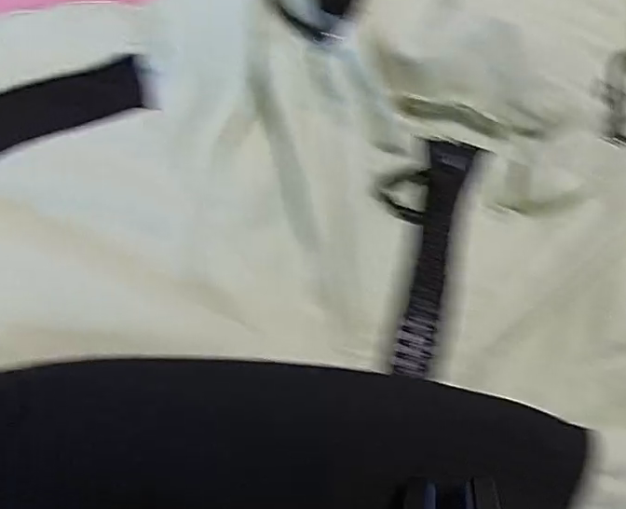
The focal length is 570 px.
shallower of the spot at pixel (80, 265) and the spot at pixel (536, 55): the spot at pixel (80, 265)
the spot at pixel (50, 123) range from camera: 14.6 centimetres
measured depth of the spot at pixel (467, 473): 11.4 centimetres
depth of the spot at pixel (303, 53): 16.5 centimetres
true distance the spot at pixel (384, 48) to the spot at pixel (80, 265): 11.2 centimetres
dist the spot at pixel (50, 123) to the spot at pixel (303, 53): 7.5 centimetres
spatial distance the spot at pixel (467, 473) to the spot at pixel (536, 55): 13.8 centimetres
